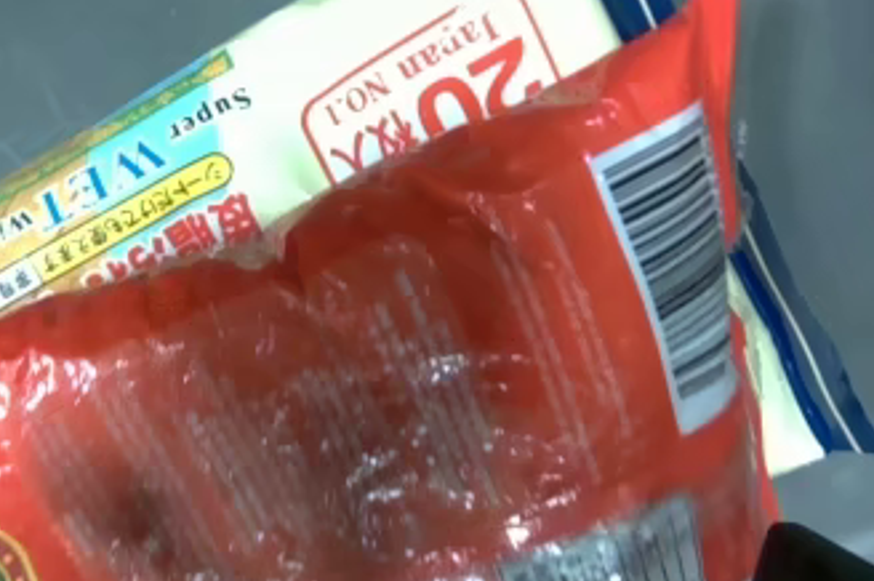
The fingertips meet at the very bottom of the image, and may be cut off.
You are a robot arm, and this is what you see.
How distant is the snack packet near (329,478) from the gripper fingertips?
Around 3.0 centimetres to the snack packet near (329,478).
